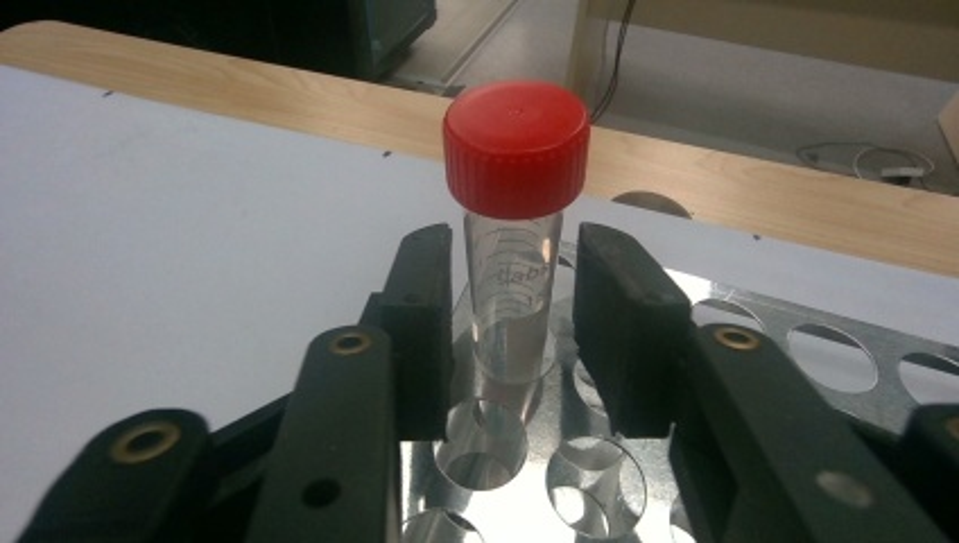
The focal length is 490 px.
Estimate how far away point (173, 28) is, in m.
1.220
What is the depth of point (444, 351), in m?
0.078
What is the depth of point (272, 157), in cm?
27.8
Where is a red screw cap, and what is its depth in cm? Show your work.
Location: (516, 121)
Edge pixels: (446, 150), (586, 150)
Apparent size = 586 - 446 = 140 px
Actual size ~ 1.9 cm
Distance = focal length * actual size / apparent size = 490 * 1.9 / 140 = 6.7 cm
